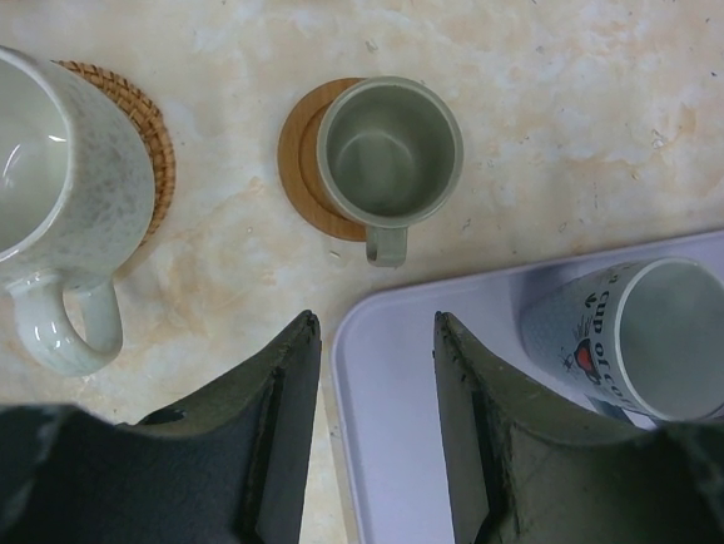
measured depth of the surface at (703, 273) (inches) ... 7.9
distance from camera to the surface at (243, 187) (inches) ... 10.3
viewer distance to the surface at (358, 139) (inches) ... 10.1
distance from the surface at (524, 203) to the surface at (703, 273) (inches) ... 4.2
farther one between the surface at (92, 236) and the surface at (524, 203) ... surface at (524, 203)
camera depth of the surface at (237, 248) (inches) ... 10.3
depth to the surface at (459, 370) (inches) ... 4.3
